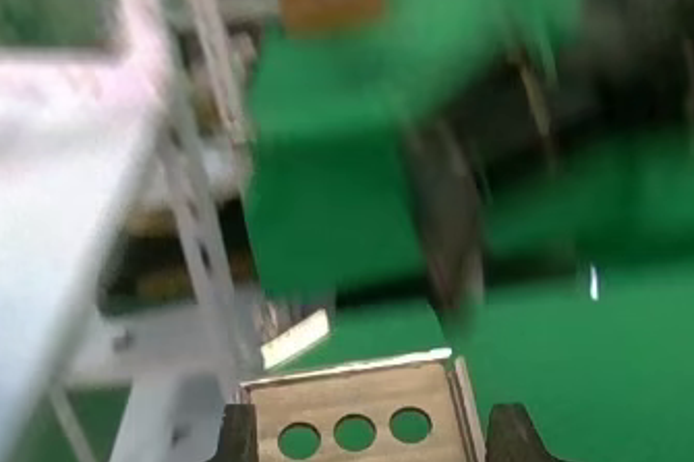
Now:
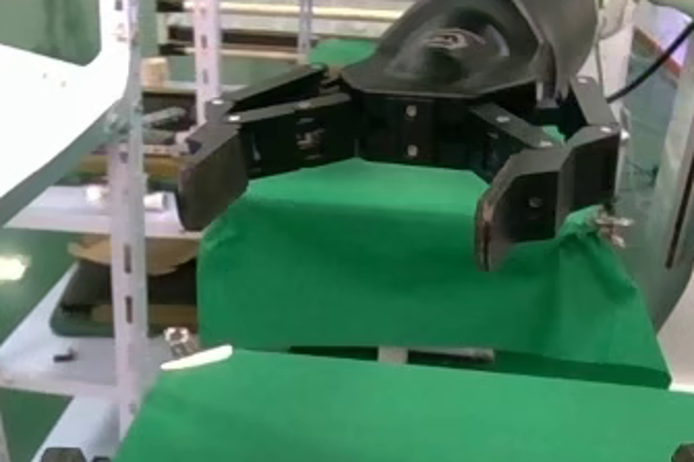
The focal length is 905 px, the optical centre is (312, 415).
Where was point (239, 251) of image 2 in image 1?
[289, 196]
